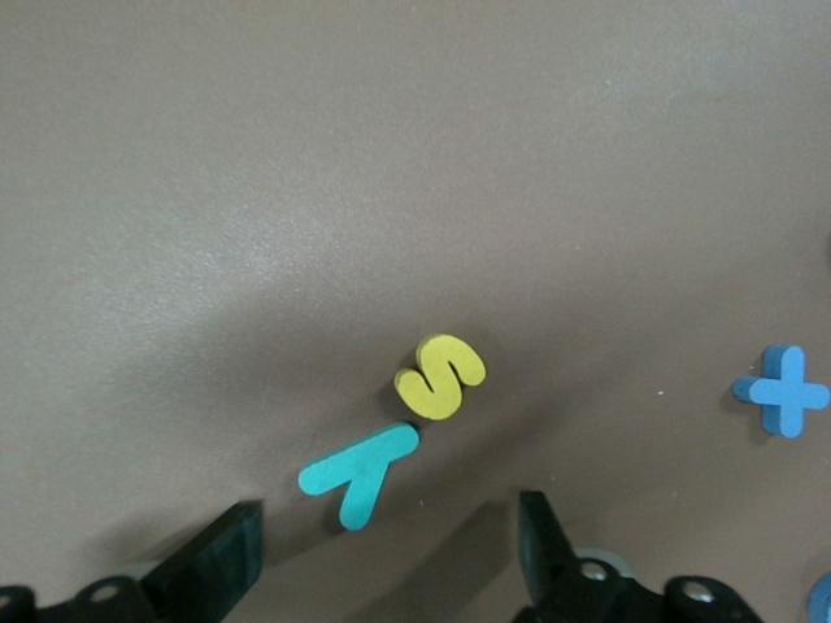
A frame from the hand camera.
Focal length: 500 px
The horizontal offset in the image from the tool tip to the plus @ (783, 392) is 13cm to the right.
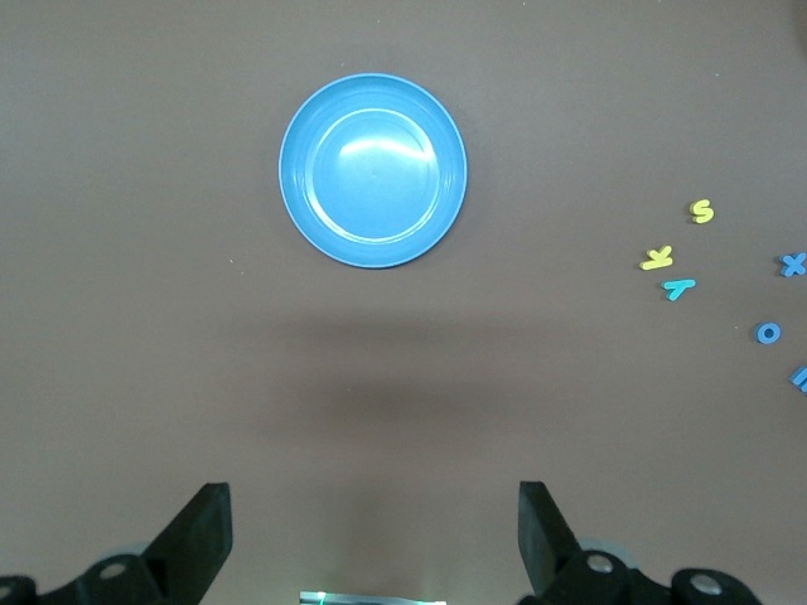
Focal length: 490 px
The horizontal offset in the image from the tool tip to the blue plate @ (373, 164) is 3cm to the left.
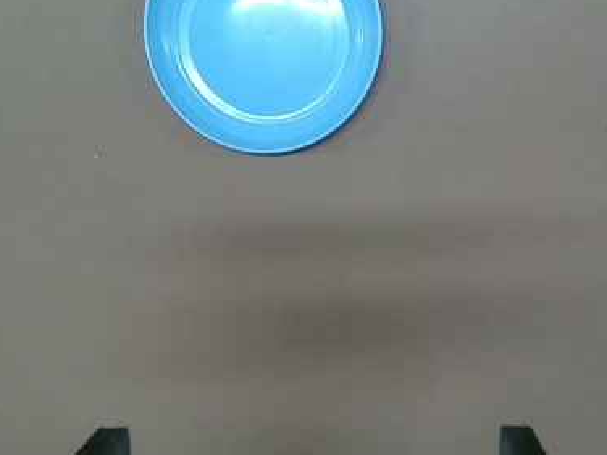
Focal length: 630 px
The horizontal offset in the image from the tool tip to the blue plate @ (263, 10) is 7cm to the left.
